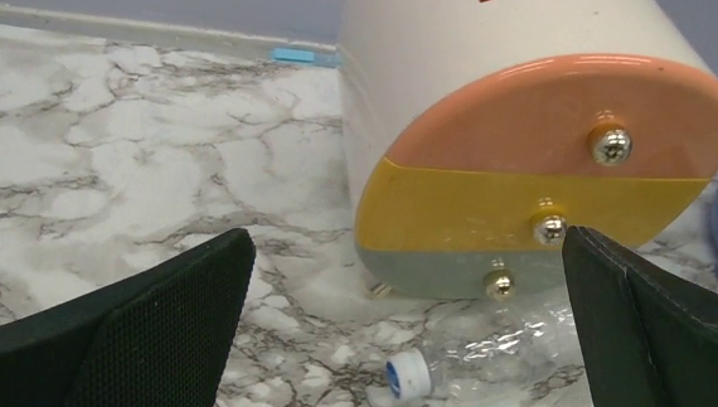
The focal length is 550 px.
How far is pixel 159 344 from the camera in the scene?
0.346 feet

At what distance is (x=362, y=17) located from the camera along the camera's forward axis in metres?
0.35

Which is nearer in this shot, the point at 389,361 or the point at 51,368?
the point at 51,368

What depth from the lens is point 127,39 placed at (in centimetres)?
54.0

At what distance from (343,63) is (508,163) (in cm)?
15.6

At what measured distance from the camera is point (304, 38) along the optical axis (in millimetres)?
590

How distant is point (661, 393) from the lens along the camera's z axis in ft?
0.28

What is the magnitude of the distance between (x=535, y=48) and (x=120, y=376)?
215mm

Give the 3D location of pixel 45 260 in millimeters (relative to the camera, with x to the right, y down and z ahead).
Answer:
(-210, 37, 403)

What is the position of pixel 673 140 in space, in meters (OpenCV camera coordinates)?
(0.177, -0.035, 0.285)

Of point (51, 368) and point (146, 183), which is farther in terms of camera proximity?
point (146, 183)

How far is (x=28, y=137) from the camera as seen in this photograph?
45.7 centimetres

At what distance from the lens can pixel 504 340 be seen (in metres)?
0.43

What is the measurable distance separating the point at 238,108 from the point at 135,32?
0.449 feet

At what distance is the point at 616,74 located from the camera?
9.49 inches

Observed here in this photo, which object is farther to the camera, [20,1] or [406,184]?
[20,1]

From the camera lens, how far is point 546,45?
0.24m

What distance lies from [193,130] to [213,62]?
0.09 metres

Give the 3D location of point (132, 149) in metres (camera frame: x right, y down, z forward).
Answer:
(-0.181, -0.045, 0.469)

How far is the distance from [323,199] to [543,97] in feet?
0.85

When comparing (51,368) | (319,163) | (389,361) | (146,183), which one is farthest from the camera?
(319,163)

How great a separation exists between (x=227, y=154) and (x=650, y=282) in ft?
1.39

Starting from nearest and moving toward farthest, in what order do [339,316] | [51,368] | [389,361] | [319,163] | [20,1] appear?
[51,368] → [389,361] → [339,316] → [319,163] → [20,1]
